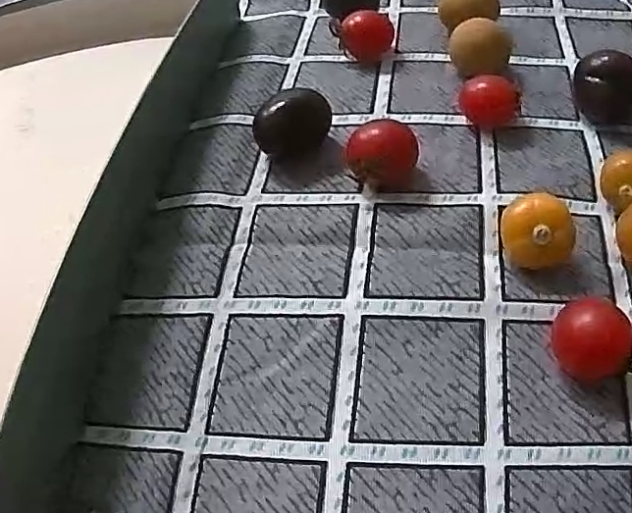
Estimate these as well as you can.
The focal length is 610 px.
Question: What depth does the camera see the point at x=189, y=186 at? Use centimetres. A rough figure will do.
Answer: 21

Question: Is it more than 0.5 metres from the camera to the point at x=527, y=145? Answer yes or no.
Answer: no

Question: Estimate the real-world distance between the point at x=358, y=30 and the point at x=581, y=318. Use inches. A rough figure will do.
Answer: 6

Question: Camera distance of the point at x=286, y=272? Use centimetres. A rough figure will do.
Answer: 19

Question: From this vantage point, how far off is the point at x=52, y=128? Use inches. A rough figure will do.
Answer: 10

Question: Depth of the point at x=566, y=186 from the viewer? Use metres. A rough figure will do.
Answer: 0.19

